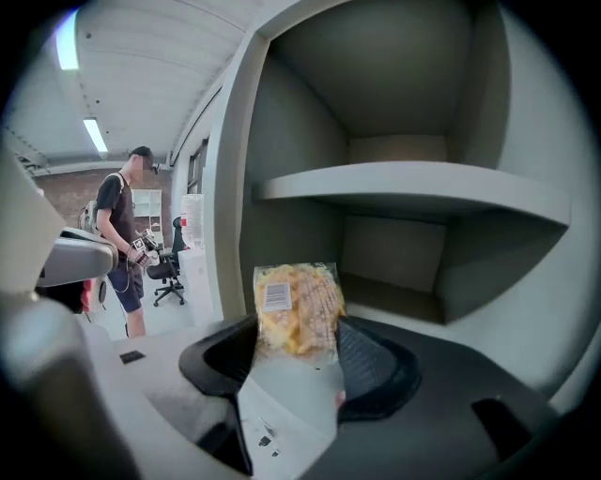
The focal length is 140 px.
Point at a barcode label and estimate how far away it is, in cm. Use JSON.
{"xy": [278, 299], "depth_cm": 9.3}
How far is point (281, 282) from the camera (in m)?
0.100
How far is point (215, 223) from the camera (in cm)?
10.3
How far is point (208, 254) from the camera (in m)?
0.111
